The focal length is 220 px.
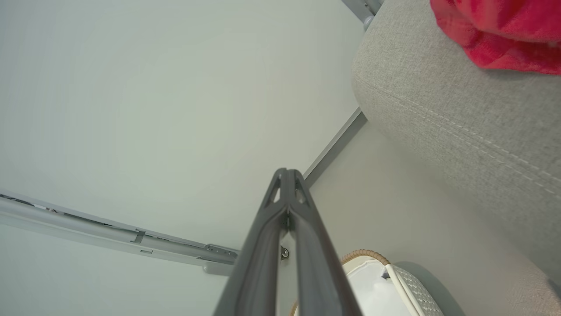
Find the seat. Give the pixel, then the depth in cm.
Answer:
(460, 113), 17.2 cm

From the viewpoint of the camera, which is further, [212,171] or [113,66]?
[212,171]

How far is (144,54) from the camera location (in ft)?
1.653

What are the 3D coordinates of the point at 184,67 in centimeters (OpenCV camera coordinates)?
(-24.2, -22.7, 53.6)

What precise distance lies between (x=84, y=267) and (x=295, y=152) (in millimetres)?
690

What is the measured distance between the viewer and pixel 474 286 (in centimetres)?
35.3

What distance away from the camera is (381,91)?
272mm

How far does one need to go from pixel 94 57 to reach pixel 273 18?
434 millimetres

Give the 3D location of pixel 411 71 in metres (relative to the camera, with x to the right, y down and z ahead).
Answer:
(0.138, -0.090, 0.223)

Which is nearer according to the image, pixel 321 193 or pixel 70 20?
pixel 70 20

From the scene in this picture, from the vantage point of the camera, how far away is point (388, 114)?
0.888ft

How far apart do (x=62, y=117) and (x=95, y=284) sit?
0.450 meters

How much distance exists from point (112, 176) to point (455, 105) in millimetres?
824

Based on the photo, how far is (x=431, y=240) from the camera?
0.438 meters

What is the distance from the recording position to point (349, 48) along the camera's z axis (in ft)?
1.912

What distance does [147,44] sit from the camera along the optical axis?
494mm

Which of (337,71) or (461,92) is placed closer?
(461,92)

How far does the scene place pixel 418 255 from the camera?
0.448 m
